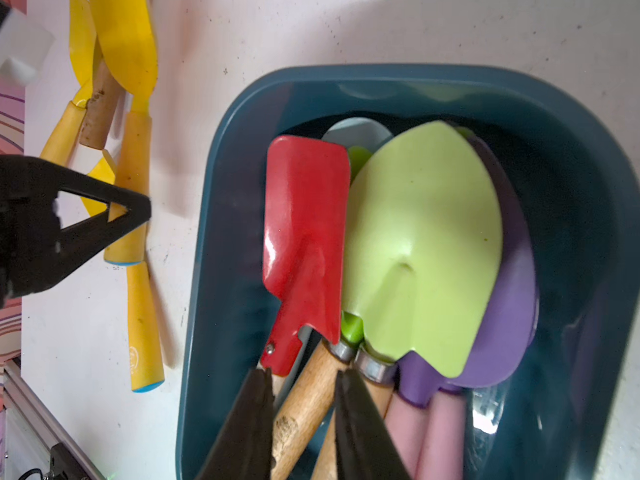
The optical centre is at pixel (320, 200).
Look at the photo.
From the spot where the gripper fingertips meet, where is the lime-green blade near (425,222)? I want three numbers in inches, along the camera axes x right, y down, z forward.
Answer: 1.9, -1.7, 1.7
